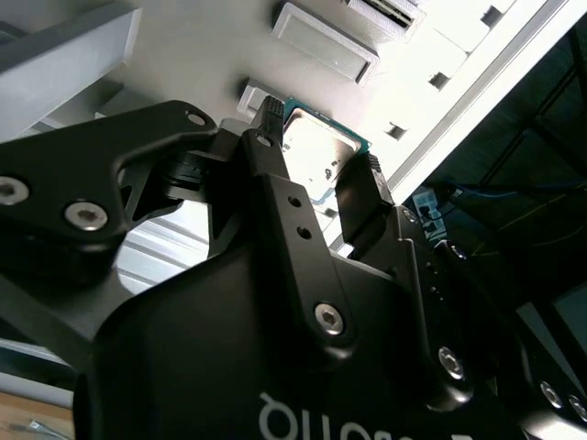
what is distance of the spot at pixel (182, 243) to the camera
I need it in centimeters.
about 31.5cm

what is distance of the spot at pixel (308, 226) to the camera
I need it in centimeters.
about 8.7cm

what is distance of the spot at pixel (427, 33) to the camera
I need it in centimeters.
about 20.2cm

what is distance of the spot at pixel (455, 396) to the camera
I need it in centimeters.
about 6.9cm

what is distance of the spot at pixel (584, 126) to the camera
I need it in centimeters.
about 107.1cm

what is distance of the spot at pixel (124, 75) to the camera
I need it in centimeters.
about 21.5cm

